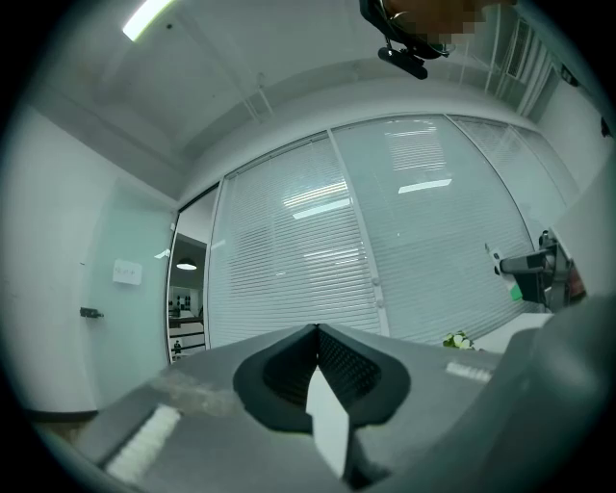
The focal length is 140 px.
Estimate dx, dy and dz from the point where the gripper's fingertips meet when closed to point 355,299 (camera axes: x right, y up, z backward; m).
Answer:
(0.198, -0.184, -0.500)

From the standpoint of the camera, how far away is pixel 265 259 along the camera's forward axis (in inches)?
32.41

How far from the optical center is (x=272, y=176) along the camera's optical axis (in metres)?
1.006

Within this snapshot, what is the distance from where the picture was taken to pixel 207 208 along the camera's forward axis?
1436 mm

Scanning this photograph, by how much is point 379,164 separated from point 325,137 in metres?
0.496

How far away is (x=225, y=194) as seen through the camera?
1148 mm

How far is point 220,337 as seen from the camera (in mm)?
775

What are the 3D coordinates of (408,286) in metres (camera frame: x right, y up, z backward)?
(0.429, -0.173, -0.548)

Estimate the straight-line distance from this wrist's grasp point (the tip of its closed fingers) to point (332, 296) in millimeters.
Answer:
575

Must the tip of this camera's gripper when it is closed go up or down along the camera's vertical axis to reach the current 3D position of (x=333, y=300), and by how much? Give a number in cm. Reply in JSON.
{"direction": "down", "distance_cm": 19.7}

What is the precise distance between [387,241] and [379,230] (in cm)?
6.3

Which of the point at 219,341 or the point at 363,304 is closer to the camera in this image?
the point at 363,304

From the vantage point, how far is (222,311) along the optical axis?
82.0 cm

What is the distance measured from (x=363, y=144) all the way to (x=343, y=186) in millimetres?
367

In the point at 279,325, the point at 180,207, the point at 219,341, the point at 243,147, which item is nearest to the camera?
the point at 279,325

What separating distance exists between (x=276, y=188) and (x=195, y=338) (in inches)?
159.03

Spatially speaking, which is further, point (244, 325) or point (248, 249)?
point (248, 249)

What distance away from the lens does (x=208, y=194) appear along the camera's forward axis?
129.6 centimetres

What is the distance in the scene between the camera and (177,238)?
1.624 m

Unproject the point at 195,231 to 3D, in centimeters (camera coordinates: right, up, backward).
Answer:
(-154.1, 20.6, -167.3)

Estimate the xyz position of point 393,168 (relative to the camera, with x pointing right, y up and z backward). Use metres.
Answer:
(0.479, 0.452, -0.706)

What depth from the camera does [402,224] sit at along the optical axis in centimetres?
62.1

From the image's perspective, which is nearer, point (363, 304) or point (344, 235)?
point (363, 304)

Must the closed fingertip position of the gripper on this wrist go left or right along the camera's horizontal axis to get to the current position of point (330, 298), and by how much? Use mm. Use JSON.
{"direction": "right", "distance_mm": 90}

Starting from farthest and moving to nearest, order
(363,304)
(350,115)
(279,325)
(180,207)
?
1. (180,207)
2. (350,115)
3. (279,325)
4. (363,304)

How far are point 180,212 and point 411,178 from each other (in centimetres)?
228.5

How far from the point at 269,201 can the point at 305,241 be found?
0.405m
